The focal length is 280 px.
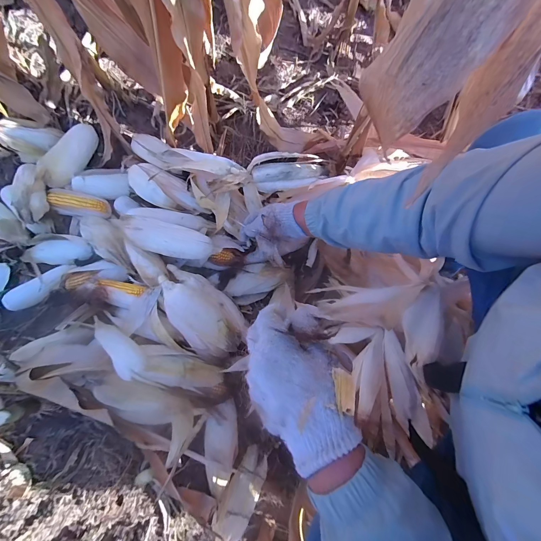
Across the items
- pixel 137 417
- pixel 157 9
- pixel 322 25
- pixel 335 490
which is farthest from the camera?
pixel 322 25

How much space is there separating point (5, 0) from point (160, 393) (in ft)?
4.363

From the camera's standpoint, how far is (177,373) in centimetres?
58.4

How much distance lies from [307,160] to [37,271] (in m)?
0.738

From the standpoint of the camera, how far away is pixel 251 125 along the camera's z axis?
0.778m

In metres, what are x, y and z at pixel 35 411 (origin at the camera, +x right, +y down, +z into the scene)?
(-0.546, 0.328, 0.642)

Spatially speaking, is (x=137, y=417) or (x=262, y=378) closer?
(x=262, y=378)

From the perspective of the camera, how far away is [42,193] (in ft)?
2.315

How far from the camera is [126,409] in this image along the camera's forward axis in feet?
1.796

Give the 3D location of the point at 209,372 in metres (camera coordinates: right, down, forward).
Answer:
(-0.131, 0.218, 0.594)

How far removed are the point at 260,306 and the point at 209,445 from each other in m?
0.321

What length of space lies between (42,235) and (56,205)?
0.279ft

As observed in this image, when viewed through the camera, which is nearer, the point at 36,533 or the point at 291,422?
the point at 291,422

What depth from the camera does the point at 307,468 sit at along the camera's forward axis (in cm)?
23.4

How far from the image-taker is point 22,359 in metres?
0.588

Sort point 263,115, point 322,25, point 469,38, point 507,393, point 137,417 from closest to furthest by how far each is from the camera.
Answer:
point 469,38 → point 507,393 → point 137,417 → point 263,115 → point 322,25

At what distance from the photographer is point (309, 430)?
0.775 feet

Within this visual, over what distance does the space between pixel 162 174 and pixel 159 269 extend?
0.245 m

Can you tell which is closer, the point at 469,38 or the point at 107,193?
the point at 469,38

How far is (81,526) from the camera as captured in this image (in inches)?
24.29

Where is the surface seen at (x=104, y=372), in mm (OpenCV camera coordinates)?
(-348, 214, 581)

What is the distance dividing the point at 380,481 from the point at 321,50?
1.078 metres

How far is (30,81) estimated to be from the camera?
808 millimetres
